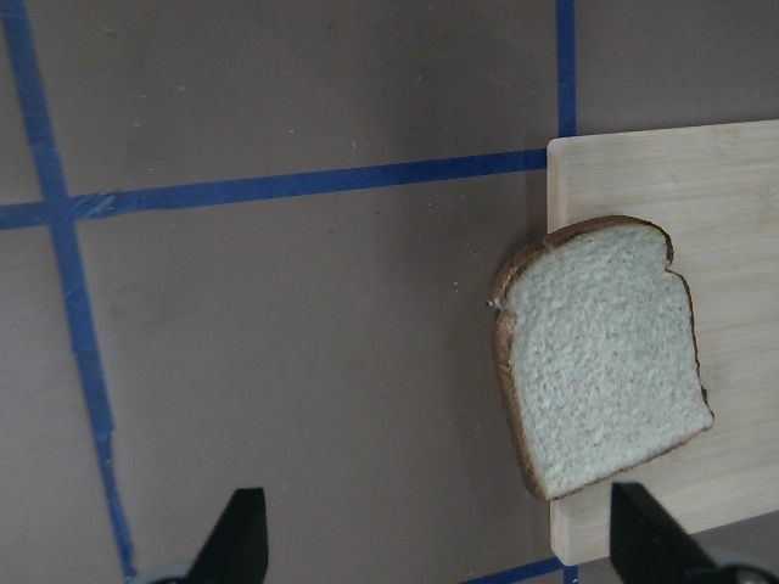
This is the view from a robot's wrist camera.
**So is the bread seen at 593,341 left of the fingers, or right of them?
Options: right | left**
right

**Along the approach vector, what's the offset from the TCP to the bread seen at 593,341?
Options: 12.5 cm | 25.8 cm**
12.5 cm

